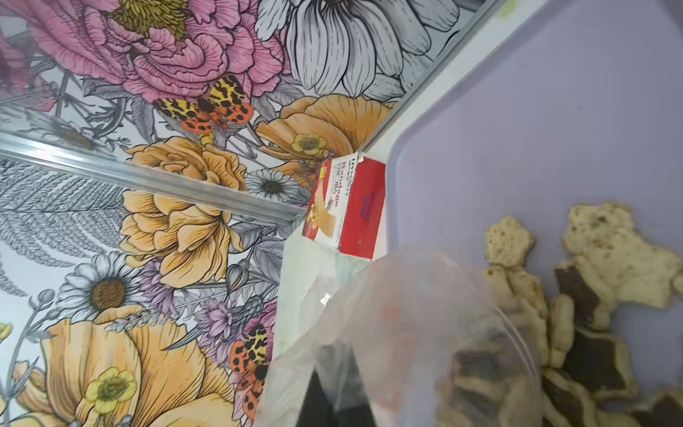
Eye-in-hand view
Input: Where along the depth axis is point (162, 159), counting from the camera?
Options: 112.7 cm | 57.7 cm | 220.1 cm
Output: 57.7 cm
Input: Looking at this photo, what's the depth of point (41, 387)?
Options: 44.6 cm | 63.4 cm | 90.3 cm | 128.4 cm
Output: 44.6 cm
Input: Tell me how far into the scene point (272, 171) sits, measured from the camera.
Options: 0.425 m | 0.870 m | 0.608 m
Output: 0.608 m
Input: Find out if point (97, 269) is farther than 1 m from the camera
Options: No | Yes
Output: No
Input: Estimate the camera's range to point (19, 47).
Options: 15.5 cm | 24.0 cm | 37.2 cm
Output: 37.2 cm
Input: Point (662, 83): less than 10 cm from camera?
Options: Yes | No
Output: No
